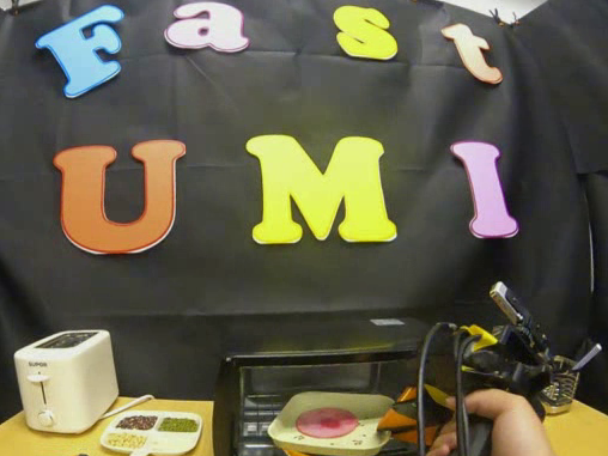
Prompt: Which one is farther, camera-wise: the white toaster seen at (x=67, y=380) or the point at (x=310, y=296)?
Response: The point at (x=310, y=296).

Prompt: Guess how far the point at (x=281, y=170) is from the lens.
Response: Around 90.3 centimetres.

Prompt: The point at (x=266, y=228) — depth?
Response: Around 87.1 centimetres.

Prompt: How distant is the white toaster seen at (x=67, y=380) from the point at (x=310, y=296)?
Response: Around 55.2 centimetres.

Prompt: Check whether the distance from the camera to the point at (x=228, y=269) is below 100 centimetres. Return a boolean.
Response: True

Prompt: How far is the point at (x=228, y=269) from the point at (x=72, y=368)?
Response: Around 43.3 centimetres.

Prompt: How far is the point at (x=281, y=170) to the point at (x=366, y=453)?
Response: Around 69.9 centimetres.

